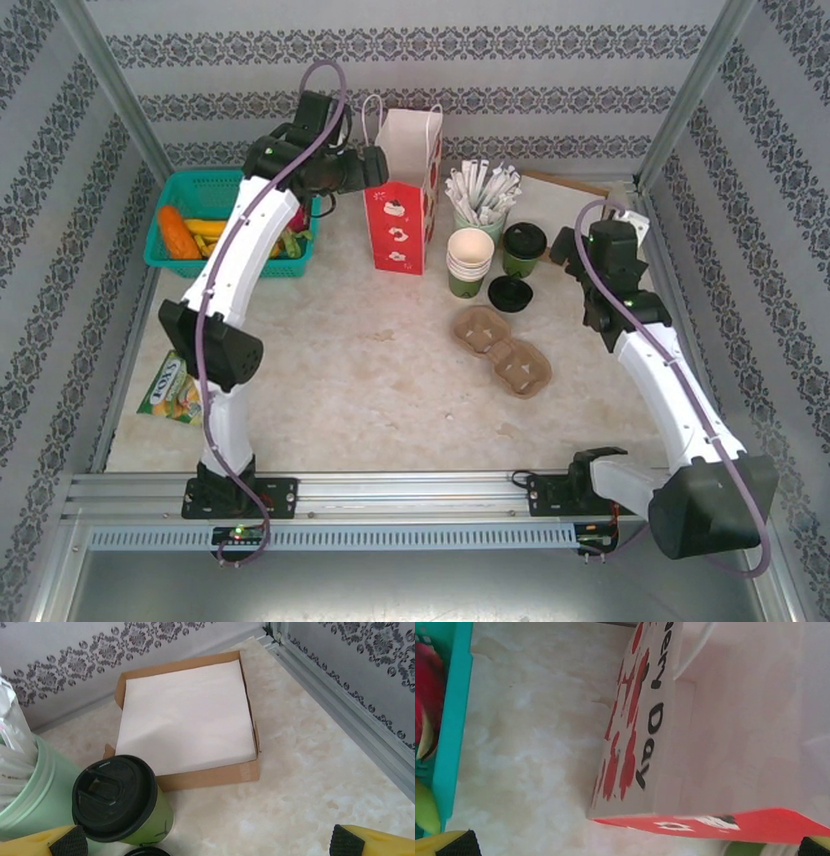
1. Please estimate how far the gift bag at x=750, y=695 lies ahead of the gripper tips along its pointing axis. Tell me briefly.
8.5in along the approach axis.
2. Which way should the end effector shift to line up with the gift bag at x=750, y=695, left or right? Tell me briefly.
Right.
